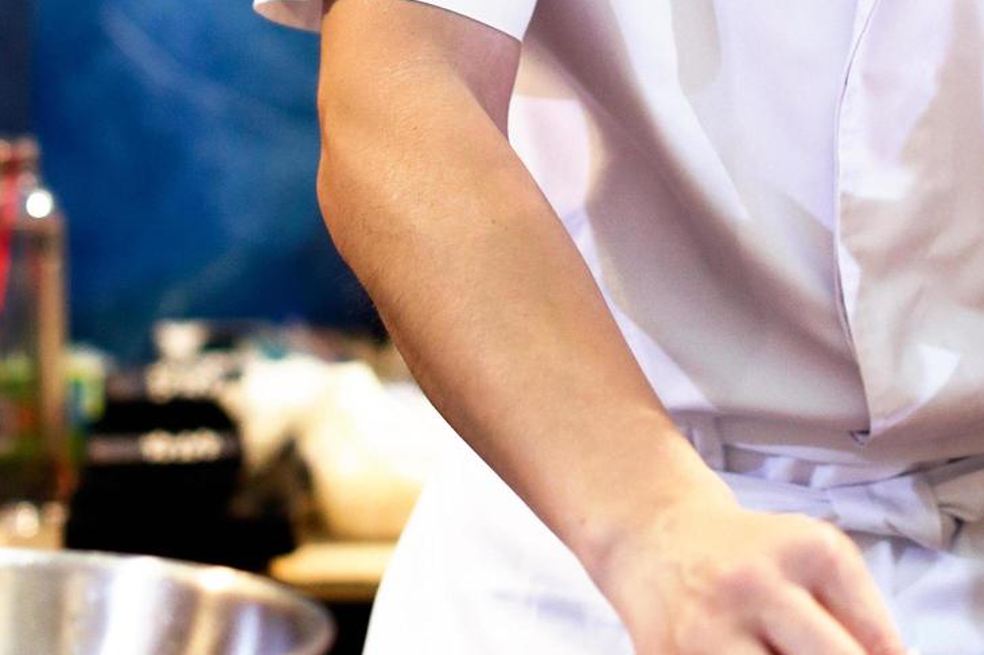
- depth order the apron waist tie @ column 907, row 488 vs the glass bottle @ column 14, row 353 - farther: the glass bottle
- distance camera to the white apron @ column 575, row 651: 1314 millimeters
